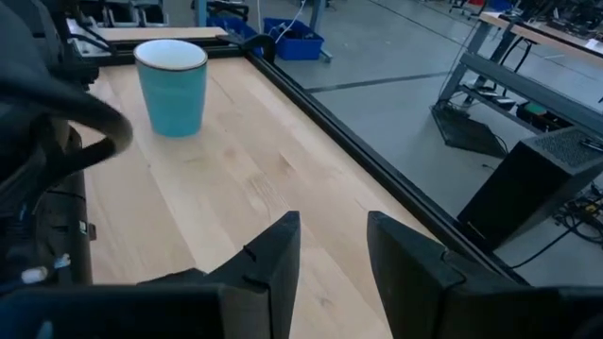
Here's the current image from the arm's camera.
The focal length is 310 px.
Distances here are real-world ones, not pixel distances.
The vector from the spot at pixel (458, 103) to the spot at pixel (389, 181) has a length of 2.72 m.
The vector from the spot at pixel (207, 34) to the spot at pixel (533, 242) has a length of 1.96 m.
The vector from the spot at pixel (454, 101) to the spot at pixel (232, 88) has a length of 2.69 m.
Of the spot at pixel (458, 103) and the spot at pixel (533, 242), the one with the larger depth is the spot at pixel (458, 103).
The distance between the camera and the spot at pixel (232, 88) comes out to 0.61 m.
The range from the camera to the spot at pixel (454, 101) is 2.78 m.
